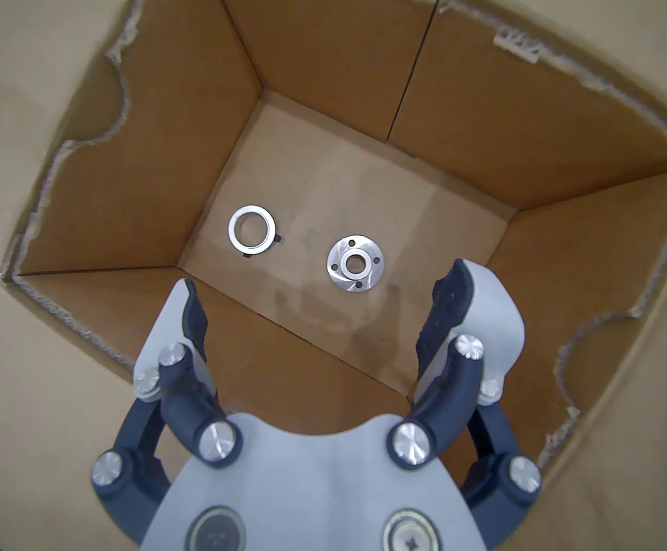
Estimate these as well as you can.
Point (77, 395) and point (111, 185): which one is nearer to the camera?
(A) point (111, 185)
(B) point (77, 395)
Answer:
B
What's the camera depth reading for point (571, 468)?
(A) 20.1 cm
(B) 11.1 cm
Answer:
B
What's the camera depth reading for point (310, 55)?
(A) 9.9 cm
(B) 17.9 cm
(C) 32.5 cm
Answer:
B
